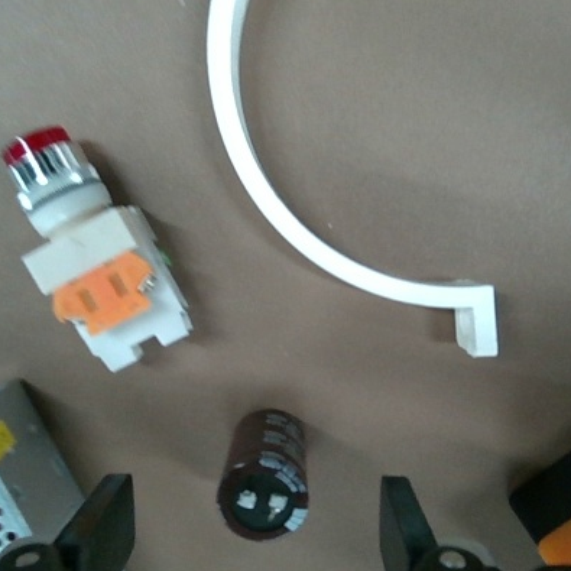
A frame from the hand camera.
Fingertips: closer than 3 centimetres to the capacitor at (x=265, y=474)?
Yep.
